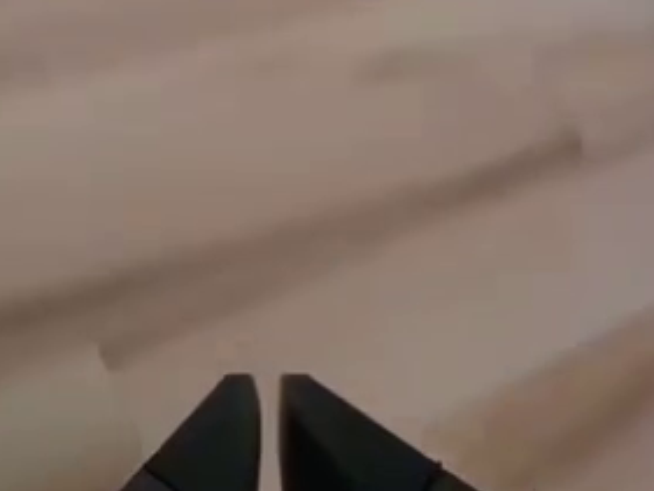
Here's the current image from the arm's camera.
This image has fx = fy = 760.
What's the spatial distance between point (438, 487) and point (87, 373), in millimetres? Approximately 108 millimetres
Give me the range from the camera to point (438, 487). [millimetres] Approximately 71 millimetres
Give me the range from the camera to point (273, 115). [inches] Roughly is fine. Approximately 8 inches
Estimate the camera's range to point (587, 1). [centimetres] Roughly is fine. Approximately 26 centimetres
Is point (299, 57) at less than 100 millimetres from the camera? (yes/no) No
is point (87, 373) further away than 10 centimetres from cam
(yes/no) Yes
